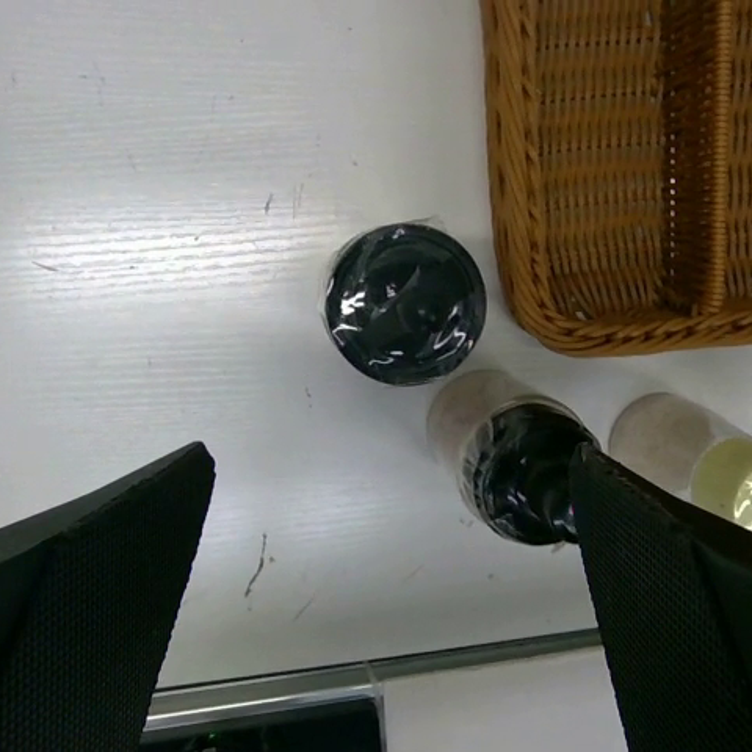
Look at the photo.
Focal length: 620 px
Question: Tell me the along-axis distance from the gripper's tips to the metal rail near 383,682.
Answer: 1.4cm

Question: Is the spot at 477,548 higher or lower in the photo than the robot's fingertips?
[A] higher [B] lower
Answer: [B] lower

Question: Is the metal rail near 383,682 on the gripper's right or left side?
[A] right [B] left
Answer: [B] left

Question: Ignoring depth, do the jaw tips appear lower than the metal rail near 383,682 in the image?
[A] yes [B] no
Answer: [B] no

